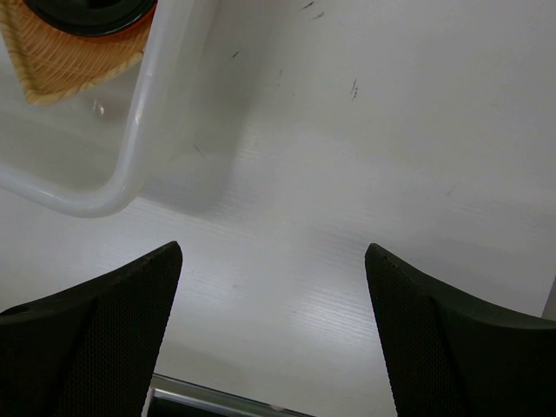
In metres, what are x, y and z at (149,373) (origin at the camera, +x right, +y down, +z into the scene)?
(-0.046, 0.057, 0.115)

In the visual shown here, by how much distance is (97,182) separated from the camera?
0.736 feet

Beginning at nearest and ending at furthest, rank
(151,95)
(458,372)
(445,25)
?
1. (458,372)
2. (151,95)
3. (445,25)

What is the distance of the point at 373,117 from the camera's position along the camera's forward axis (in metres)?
0.321

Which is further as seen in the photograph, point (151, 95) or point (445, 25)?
point (445, 25)

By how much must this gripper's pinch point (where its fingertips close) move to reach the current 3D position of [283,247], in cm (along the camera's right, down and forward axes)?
(0.4, 2.2, 19.2)

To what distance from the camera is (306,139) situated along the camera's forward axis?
1.075ft

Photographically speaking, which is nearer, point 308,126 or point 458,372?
point 458,372

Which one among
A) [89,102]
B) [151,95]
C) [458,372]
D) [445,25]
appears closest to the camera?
[458,372]

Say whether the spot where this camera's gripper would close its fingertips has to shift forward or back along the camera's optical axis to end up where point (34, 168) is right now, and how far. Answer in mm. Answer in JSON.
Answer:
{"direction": "forward", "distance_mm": 77}

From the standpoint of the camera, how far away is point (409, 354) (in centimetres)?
9.7

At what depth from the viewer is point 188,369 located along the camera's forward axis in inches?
14.39

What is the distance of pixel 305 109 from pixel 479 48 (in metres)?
0.167

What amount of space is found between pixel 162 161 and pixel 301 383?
0.272 meters

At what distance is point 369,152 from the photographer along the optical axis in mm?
325

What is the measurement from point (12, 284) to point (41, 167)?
21.8cm

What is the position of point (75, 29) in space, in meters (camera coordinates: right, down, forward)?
(-0.183, -0.153, 0.292)

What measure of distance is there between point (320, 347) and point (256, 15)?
0.334 metres

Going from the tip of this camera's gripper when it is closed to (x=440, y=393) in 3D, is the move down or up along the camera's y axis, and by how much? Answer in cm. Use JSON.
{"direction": "down", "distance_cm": 2.4}

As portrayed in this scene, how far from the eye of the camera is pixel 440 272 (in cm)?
33.2

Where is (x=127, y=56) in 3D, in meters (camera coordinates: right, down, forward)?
(-0.136, -0.128, 0.290)

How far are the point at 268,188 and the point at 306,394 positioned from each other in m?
0.222

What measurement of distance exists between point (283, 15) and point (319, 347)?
32.8 centimetres

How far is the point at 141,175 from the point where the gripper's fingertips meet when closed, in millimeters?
115

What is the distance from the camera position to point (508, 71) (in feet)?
1.006

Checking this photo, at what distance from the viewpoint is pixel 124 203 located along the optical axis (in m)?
0.219

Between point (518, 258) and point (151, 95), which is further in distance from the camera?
point (518, 258)
